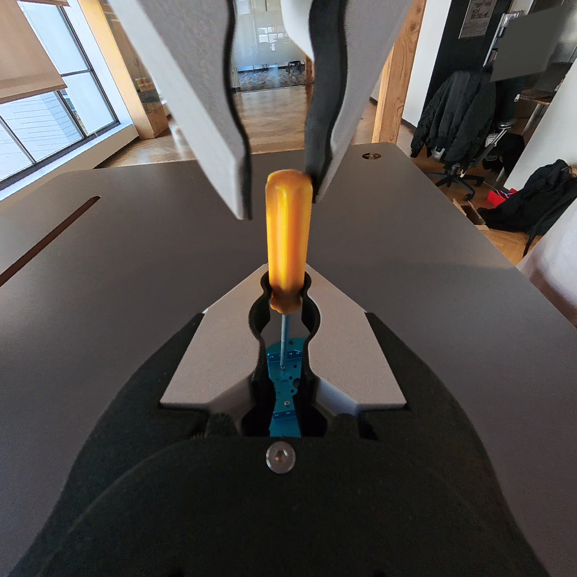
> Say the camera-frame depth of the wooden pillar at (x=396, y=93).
1.936 m, roughly.
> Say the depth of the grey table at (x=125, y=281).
0.283 m, roughly.
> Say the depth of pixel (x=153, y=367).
0.074 m, roughly.
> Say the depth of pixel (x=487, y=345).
0.191 m, roughly.
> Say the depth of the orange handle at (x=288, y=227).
0.090 m, roughly.
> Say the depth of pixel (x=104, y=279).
0.287 m, roughly.
